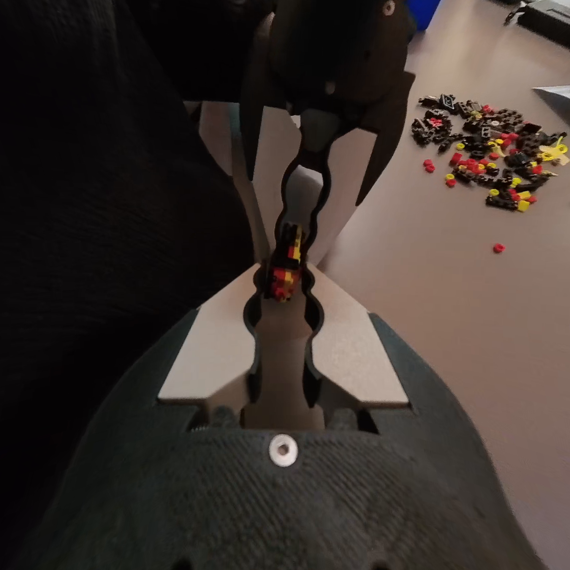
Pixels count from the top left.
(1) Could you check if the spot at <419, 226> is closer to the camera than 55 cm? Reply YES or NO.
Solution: YES
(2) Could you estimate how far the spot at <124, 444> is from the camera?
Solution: 5.4 cm
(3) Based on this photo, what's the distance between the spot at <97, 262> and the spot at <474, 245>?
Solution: 29.0 cm
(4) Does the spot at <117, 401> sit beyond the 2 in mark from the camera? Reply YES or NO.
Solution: YES
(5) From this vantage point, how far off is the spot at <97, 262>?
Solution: 11.6 cm
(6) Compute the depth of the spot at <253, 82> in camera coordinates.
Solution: 13.3 cm
